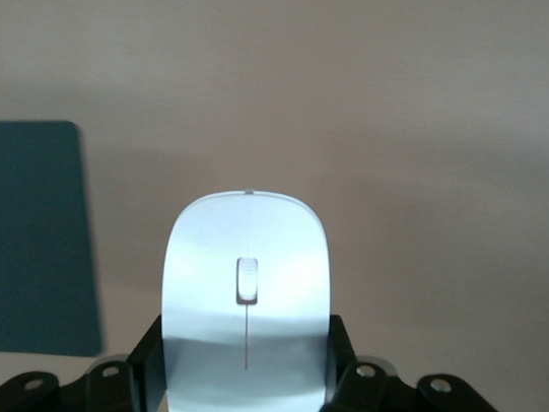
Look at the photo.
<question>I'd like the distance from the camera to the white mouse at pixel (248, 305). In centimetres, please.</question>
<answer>Around 12.9 cm</answer>
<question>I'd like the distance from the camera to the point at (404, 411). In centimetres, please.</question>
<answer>Around 10.5 cm</answer>
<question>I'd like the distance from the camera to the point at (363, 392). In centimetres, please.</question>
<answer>Around 10.5 cm</answer>
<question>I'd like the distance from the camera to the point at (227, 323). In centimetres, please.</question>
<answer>Around 13.0 cm</answer>
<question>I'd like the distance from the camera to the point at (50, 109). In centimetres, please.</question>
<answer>Around 29.9 cm</answer>
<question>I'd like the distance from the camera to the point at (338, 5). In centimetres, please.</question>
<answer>Around 26.7 cm</answer>
